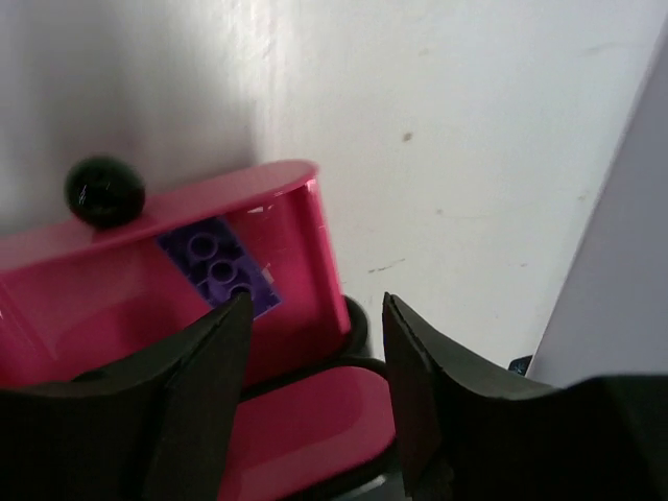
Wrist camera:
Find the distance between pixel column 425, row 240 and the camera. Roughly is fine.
345mm.
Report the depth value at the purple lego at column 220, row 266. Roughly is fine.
198mm.
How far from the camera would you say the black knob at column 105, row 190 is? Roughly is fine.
162mm.
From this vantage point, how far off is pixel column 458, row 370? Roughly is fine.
81mm.
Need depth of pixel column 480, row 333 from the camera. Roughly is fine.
436mm.
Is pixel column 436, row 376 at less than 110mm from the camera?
Yes.
